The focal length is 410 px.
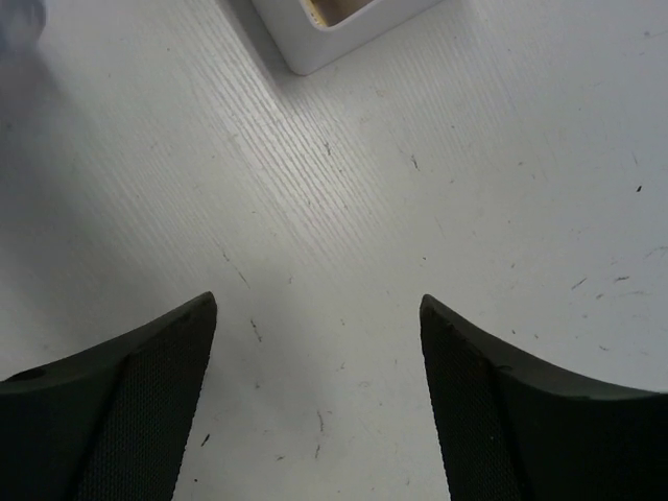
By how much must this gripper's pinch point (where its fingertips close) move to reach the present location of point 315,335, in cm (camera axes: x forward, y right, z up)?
(12.6, -0.6, -3.6)

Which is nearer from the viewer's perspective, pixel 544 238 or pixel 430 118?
pixel 430 118

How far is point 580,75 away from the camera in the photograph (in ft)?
1.003

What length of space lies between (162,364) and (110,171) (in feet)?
0.562

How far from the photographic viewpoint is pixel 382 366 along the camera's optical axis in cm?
29.0

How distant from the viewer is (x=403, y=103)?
0.895ft

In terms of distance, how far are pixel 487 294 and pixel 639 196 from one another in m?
0.159

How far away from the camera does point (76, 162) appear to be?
22.8cm

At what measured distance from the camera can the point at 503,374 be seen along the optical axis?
0.260ft

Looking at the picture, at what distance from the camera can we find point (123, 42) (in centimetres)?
22.8

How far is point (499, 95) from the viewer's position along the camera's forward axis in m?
0.290

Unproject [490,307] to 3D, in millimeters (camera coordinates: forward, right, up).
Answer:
(307, 117, -38)

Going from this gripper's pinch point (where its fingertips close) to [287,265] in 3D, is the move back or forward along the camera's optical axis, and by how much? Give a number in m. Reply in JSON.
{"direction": "forward", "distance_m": 0.116}

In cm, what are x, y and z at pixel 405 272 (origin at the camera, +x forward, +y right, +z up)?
(28.6, 5.0, -1.1)

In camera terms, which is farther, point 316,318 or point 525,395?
point 316,318

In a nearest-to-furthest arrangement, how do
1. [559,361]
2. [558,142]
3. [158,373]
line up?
[158,373]
[558,142]
[559,361]

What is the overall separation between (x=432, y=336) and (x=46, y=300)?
22.0 cm

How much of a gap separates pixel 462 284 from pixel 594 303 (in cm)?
12.5

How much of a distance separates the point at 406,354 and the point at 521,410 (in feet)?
0.747

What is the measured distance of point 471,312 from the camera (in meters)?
0.304

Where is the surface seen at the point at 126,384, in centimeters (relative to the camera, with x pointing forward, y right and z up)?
(8.8, -4.5, -2.8)

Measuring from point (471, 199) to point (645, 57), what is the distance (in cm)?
18.9

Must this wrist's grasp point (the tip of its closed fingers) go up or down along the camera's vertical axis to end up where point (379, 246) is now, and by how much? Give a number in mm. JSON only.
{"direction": "up", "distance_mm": 23}

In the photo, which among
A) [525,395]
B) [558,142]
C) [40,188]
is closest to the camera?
[525,395]

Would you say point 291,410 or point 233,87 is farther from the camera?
point 291,410

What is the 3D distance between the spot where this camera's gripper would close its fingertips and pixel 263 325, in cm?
12.6

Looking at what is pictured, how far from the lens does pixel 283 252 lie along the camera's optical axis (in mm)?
263
